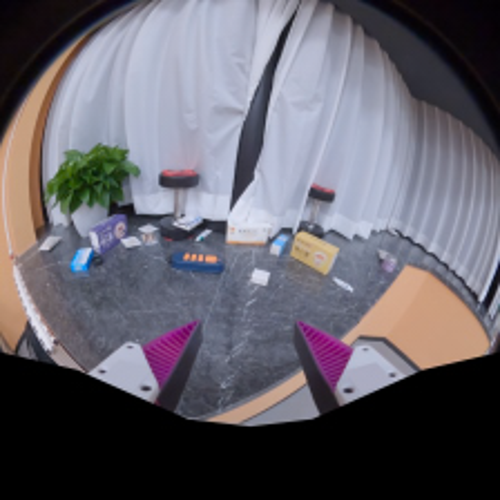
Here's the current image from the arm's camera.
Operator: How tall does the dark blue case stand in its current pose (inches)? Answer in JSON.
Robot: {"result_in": 1.2}
